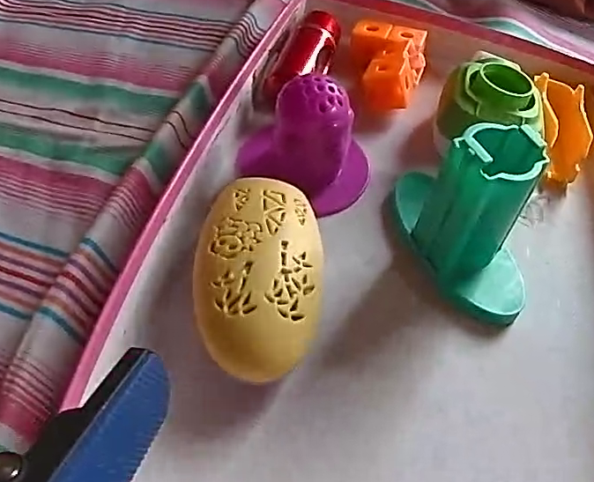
Q: What's the depth to pixel (117, 480)? Roughly is fine. Say it as you would aloud.
A: nine centimetres
Q: What's the depth to pixel (448, 462)? Roughly is fine. Say it as you would aloud.
A: sixteen centimetres
Q: What's the depth to pixel (262, 371)? Roughly is fine. Say it as you would aloud.
A: sixteen centimetres
Q: What's the depth to pixel (545, 313)? Roughly is fine. Say it as you would aloud.
A: twenty centimetres
Q: What's the depth to pixel (409, 99)? Roughly is fine. Say it as you would aloud.
A: twenty-six centimetres
